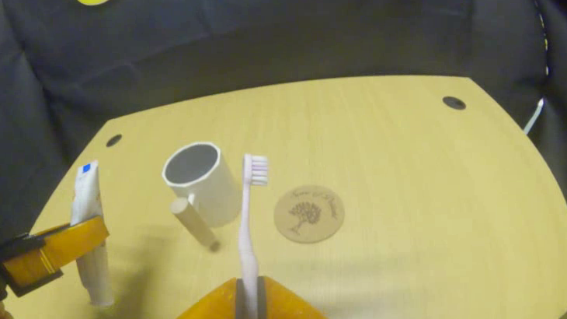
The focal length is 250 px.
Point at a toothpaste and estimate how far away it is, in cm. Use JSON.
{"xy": [91, 263], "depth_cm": 19.5}
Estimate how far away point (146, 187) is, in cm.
42.9
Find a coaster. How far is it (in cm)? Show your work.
Location: (308, 215)
Edges: (274, 214), (343, 214)
Size in the image = 343 - 274 = 69 px
Physical size ≈ 8.8 cm
Distance from the camera = focal length × physical size / size in the image = 250 × 8.8 / 69 = 31.9 cm
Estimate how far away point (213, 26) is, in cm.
48.8
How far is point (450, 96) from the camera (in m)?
0.401
